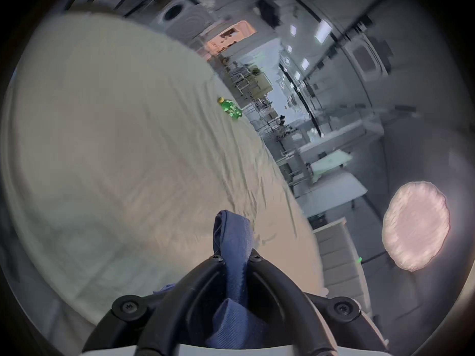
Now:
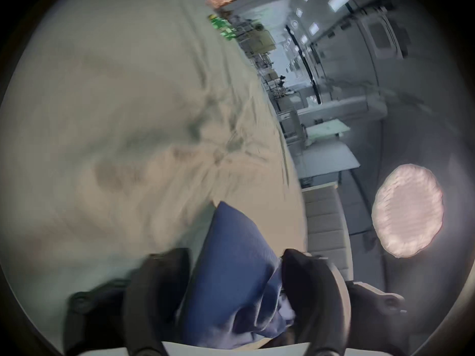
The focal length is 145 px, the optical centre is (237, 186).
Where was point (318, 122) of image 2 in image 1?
[321, 156]
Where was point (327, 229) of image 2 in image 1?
[338, 265]
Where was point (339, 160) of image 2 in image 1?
[346, 191]
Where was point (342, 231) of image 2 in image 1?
[353, 263]
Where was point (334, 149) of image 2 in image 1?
[340, 180]
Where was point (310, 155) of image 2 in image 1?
[319, 191]
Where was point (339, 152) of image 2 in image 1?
[345, 182]
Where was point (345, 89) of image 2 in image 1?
[341, 117]
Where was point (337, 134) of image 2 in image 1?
[341, 165]
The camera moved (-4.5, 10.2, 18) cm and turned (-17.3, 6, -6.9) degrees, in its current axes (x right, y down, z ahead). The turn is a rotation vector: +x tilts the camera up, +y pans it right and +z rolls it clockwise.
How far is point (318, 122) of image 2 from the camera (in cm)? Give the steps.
Match in image 1: (321, 156)
Lens distortion: too large to triangulate
Depth ~ 494.0 cm
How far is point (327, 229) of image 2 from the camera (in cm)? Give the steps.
Match in image 1: (338, 265)
Lens distortion: too large to triangulate
Depth ~ 99.6 cm
